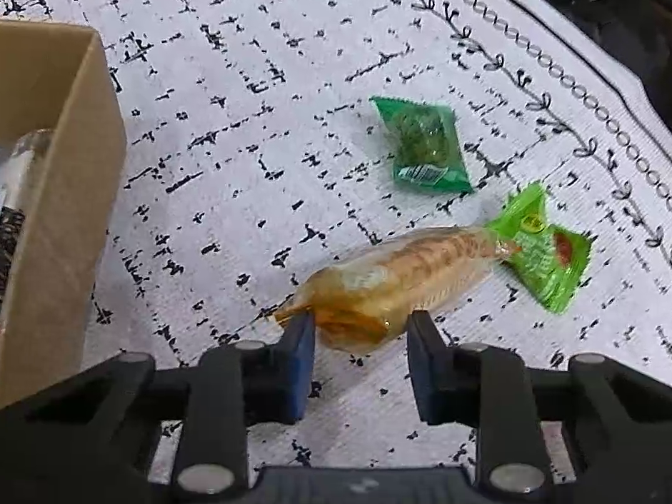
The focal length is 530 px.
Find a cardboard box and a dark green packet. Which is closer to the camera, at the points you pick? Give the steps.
Cardboard box: pixel (1, 98), depth ≈ 19.9 cm
Dark green packet: pixel (429, 156), depth ≈ 25.1 cm
Compare the depths: 19.9 < 25.1
Closer to the camera: cardboard box
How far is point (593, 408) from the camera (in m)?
0.075
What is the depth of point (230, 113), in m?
0.274
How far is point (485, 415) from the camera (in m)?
0.077
